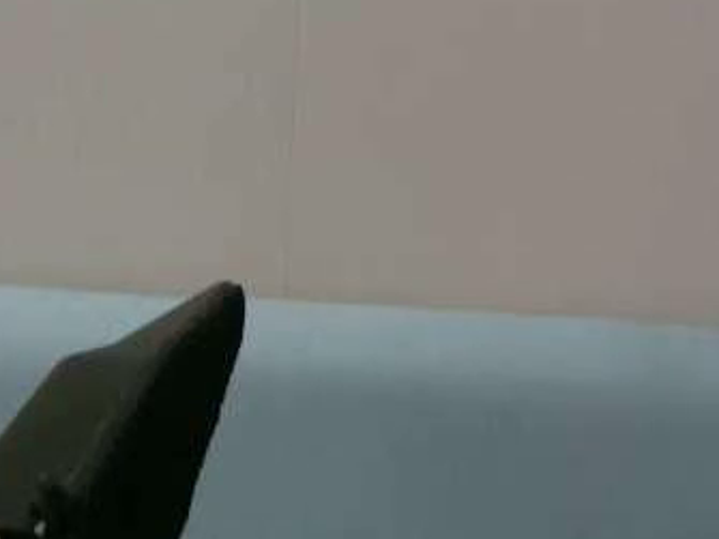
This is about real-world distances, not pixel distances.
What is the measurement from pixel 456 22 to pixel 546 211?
181mm

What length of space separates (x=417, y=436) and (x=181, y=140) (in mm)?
319

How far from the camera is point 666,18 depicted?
71.6cm

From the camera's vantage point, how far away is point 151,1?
70.0 cm

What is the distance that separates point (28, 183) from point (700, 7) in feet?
2.299

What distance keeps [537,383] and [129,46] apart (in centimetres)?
46.1

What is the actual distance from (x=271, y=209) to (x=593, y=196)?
1.146ft

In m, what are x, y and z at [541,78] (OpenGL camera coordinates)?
(0.193, 0.150, -0.719)

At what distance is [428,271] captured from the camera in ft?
2.481

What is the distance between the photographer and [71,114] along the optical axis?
709 millimetres

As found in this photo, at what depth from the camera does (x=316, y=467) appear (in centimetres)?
66.0

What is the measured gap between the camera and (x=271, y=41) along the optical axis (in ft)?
2.314

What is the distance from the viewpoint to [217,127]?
72.0 centimetres

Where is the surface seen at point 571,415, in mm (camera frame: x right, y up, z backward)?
(217, -111, -683)

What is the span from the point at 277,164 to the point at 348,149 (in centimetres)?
7.3

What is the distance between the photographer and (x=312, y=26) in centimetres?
70.2

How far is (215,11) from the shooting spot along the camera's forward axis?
2.295 feet

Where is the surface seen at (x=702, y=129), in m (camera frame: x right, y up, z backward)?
(0.388, 0.119, -0.746)
